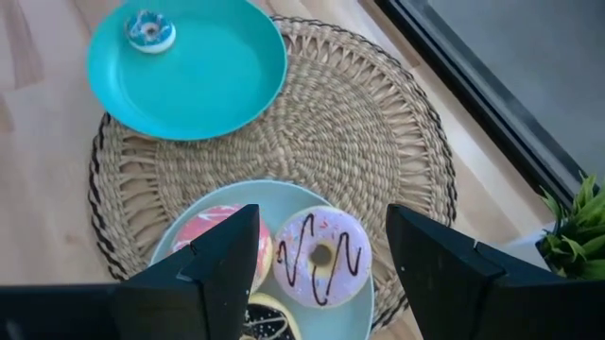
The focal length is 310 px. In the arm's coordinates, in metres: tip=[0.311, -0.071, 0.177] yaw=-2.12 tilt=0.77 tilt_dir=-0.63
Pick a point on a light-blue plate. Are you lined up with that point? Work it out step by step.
Light-blue plate: pixel (222, 195)
Spot straight below the gripper: (300, 264)
Error right in the image ~ -0.069 m
Error up in the image ~ 0.060 m
Image right, in the arm's axes = (cos(yaw), sin(yaw)) = (cos(-2.12), sin(-2.12)) = (-0.522, -0.853)
Image up, in the arm's axes = (-sin(yaw), cos(yaw)) = (0.853, -0.522)
Move = error right * image right + error up * image up = -0.069 * (-0.522, -0.853) + 0.060 * (0.853, -0.522) = (0.087, 0.028) m
Goal = tip + move = (0.311, -0.071) + (0.087, 0.028) = (0.398, -0.043) m
Distance to move = sqrt(0.087**2 + 0.028**2) = 0.091 m
Lined up (within 0.02 m)? 0.091 >= 0.02, so no
